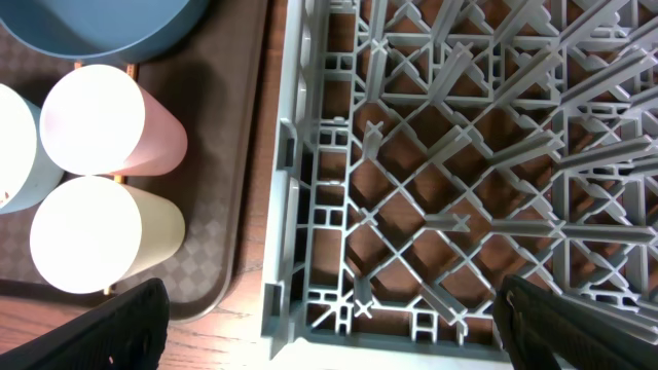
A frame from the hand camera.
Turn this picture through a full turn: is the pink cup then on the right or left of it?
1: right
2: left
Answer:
2
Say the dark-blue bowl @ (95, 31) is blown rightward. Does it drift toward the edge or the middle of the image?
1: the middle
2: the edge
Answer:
1
